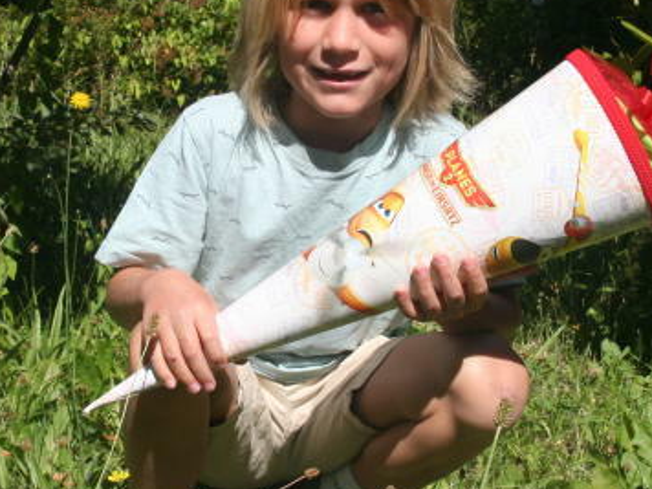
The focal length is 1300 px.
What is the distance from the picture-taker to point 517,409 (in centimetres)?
216

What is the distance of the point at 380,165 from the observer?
2.35 metres

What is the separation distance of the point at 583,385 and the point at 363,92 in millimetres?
1307

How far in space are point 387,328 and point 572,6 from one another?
300cm

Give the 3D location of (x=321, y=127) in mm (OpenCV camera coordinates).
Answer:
(-9, -215, 2374)

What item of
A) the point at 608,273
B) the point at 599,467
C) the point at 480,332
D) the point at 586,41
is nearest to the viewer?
the point at 480,332

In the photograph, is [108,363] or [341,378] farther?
[108,363]

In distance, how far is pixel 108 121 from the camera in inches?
153

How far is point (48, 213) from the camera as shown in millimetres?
3694

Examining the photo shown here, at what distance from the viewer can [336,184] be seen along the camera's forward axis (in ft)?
7.61

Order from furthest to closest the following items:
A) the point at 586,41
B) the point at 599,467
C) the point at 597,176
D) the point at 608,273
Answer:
the point at 586,41, the point at 608,273, the point at 599,467, the point at 597,176

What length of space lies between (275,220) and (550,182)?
605 millimetres

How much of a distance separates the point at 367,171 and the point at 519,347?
1.25m

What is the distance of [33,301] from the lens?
3043 millimetres

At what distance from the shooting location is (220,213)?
2.28 meters

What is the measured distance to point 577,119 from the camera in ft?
5.96

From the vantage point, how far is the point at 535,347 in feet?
11.2

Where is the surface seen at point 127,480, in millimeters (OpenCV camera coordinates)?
(-388, 461, 2524)

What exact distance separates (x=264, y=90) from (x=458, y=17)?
12.1 feet

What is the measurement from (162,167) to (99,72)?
3.25m

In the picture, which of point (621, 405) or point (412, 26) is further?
point (621, 405)

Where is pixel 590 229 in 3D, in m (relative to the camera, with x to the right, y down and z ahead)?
(0.37, -0.02, 1.85)
